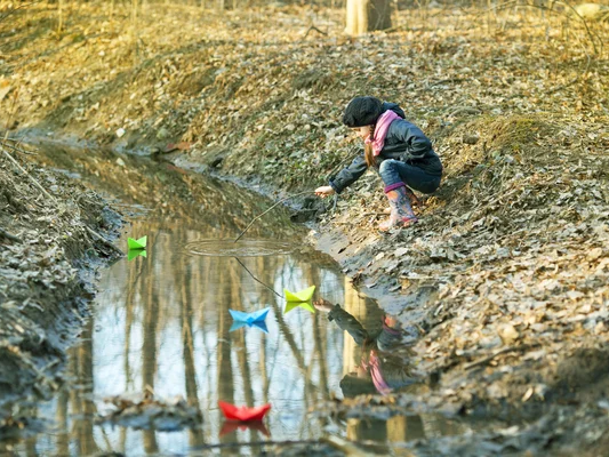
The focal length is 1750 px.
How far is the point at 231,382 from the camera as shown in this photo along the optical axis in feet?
39.3

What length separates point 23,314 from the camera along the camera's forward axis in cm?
1284

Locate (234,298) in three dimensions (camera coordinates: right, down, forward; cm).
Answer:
(-64, 65, 1612)

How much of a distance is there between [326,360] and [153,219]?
11089mm

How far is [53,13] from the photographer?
50.4 m

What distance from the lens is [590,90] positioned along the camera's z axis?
87.2 feet

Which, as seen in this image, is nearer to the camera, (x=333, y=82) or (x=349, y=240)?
(x=349, y=240)

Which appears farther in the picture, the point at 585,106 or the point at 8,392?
the point at 585,106

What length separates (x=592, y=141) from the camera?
2019 centimetres

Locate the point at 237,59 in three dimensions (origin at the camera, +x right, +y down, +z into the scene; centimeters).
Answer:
(-141, -352, 3662)

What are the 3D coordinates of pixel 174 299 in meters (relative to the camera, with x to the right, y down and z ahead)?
(-1.19, 0.65, 16.00)

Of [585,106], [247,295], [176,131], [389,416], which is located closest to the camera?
[389,416]

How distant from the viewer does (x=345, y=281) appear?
17.4 m

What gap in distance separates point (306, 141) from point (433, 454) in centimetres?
1795

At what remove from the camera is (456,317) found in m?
13.3

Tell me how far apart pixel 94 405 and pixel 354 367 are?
94.5 inches

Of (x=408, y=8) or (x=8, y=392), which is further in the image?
(x=408, y=8)

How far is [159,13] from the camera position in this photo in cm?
4889

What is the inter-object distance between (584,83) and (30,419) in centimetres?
1804

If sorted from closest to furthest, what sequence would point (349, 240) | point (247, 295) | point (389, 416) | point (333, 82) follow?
point (389, 416)
point (247, 295)
point (349, 240)
point (333, 82)

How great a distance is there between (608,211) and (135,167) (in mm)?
18376

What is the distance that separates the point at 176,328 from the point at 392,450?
5.13 m

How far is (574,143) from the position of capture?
19794 millimetres
